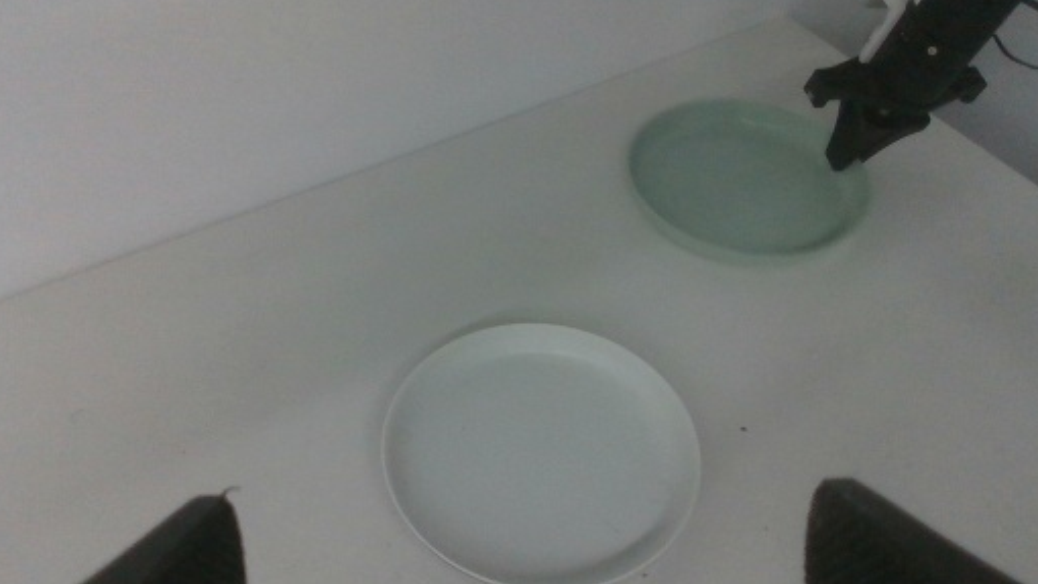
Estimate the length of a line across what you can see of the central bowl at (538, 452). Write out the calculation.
Physical size ≈ 18.8 cm
Opposite edges: (383, 458), (699, 458)
Apparent size = 699 − 383 = 316 px
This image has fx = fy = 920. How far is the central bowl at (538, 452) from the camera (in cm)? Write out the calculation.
Depth = focal length × physical size ÷ apparent size = 920 × 18.8 ÷ 316 = 54.7 cm
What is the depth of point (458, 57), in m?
0.708
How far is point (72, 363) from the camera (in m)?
0.597
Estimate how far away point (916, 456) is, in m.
0.566
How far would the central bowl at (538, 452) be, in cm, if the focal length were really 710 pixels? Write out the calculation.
Depth = focal length × physical size ÷ apparent size = 710 × 18.8 ÷ 316 = 42.2 cm
